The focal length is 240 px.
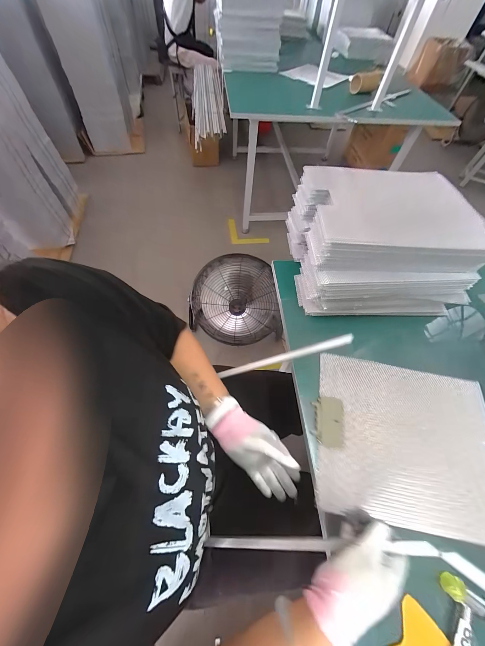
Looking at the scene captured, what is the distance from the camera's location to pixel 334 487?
403mm

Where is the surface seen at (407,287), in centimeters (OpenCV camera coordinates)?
(34.5, -7.5, 50.3)

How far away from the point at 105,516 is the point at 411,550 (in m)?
0.356

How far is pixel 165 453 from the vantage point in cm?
26.7

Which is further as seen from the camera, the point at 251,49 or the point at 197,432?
the point at 251,49

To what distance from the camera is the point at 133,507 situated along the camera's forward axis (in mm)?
229

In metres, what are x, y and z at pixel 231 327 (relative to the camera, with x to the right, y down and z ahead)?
(-0.054, 0.022, 1.168)

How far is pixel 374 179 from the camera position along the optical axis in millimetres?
599

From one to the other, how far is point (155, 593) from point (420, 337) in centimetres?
73.0

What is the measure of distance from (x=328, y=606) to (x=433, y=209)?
28.56 inches

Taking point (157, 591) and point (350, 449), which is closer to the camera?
point (157, 591)

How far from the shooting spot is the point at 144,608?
19.8 centimetres

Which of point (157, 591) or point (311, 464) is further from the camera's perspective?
point (311, 464)

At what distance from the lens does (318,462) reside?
16.58 inches

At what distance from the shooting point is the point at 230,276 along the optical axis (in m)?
1.095

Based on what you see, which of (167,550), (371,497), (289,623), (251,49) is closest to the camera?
(167,550)

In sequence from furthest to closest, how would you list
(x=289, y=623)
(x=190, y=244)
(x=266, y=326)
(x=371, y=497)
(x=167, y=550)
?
(x=190, y=244)
(x=266, y=326)
(x=371, y=497)
(x=289, y=623)
(x=167, y=550)

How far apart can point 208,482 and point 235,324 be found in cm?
87.9

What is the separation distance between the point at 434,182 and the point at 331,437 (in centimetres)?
60.8

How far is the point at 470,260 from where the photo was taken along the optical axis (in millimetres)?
465

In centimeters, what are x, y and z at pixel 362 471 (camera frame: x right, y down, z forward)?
(21.0, 26.1, 42.1)

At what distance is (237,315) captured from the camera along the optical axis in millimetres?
1128

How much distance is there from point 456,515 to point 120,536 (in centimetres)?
50.5
